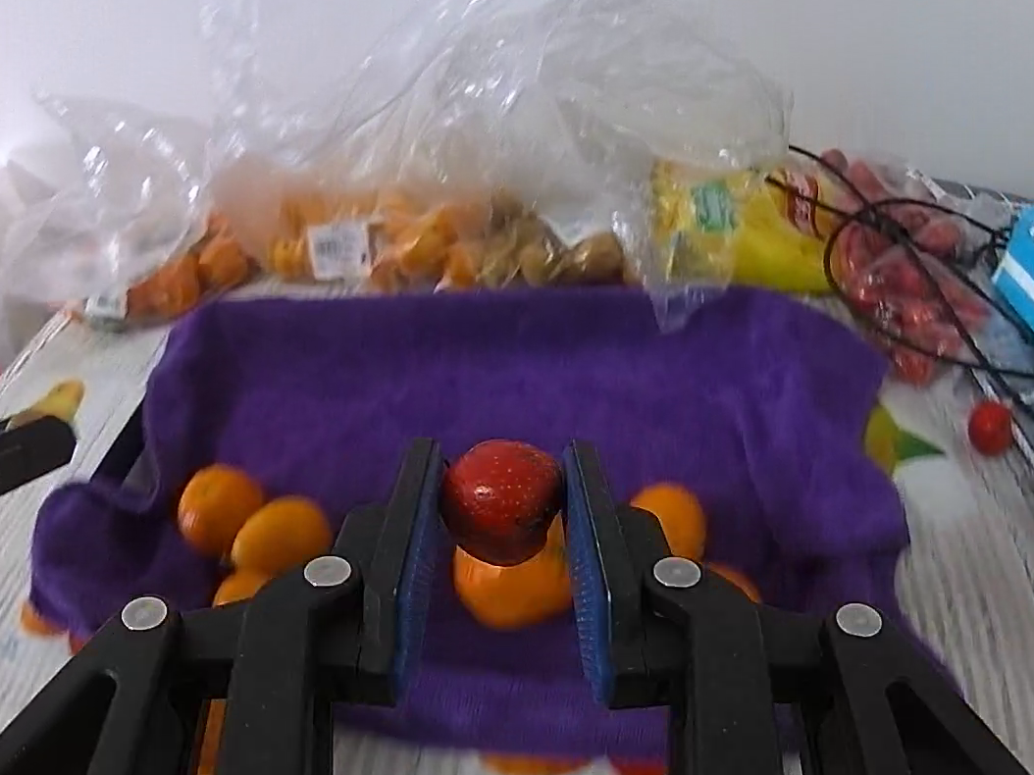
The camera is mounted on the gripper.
To move the purple towel at x=749, y=404 toward the frame edge it is already nearest, should the wrist yaw left or right?
Options: right | left
-> left
If a box is put right beside the small orange at x=221, y=496 on its right-hand side in the picture, is it horizontally closer to the red fruit at x=503, y=488 than the small orange at x=221, y=496 is?
Options: no | yes
-> yes
Suppose the small orange at x=221, y=496 is dragged straight away from the red fruit at x=503, y=488. Which way does it move in the camera's view, right or left?
Options: left | right
-> left
Moving the purple towel at x=749, y=404 away from the photo's centre by pushing: which side is the pusher on, right or left?
Options: right | left
-> left
